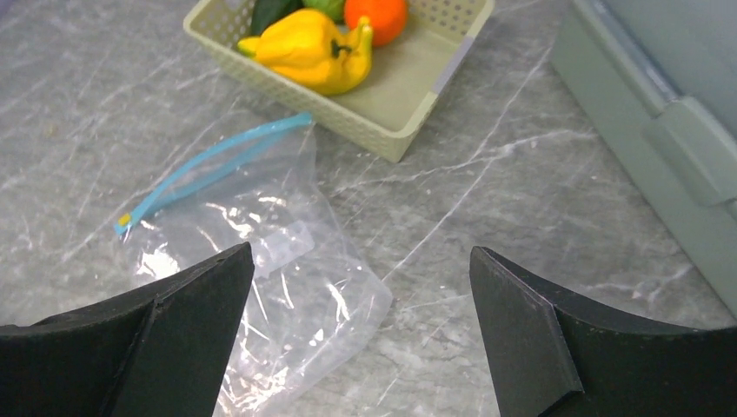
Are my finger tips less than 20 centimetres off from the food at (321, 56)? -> no
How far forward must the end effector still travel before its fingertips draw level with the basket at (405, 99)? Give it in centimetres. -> 32.4 centimetres from the fingertips.
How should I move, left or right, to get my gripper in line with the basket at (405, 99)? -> I'm going with right.
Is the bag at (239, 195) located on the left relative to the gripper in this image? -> yes
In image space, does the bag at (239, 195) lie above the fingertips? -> Yes.
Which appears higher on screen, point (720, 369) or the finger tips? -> The finger tips are higher in the picture.
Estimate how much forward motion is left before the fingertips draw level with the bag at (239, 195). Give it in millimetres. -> 212 millimetres in the pointing direction.
